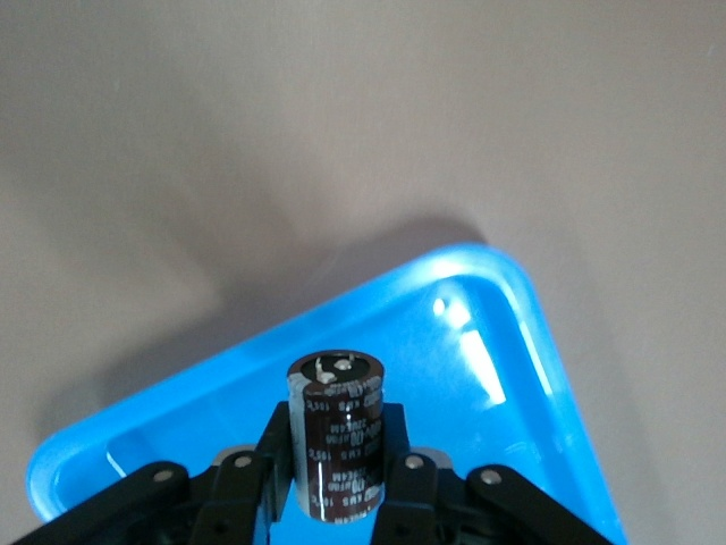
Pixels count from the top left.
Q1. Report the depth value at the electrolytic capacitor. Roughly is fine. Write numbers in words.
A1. Thirteen centimetres

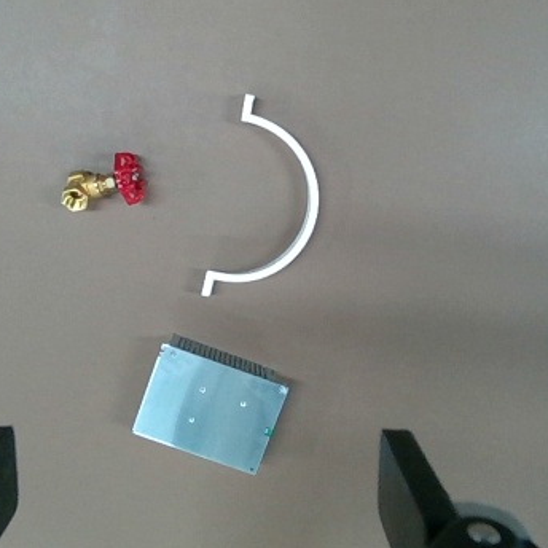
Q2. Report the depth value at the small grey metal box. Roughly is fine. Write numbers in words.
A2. Sixty centimetres

